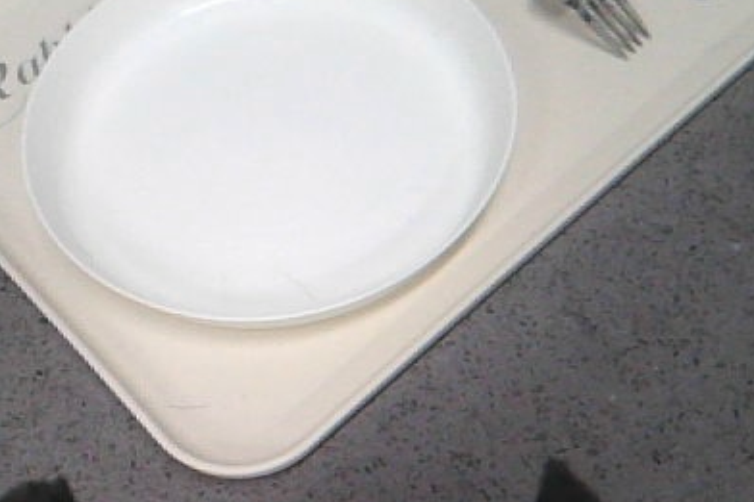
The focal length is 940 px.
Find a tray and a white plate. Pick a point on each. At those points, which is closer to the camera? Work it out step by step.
Tray: pixel (237, 399), depth ~ 31.6 cm
White plate: pixel (272, 127), depth ~ 37.0 cm
Depths: 31.6 < 37.0
Answer: tray
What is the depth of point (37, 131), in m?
0.360
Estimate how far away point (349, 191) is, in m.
0.351
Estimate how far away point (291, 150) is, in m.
0.363
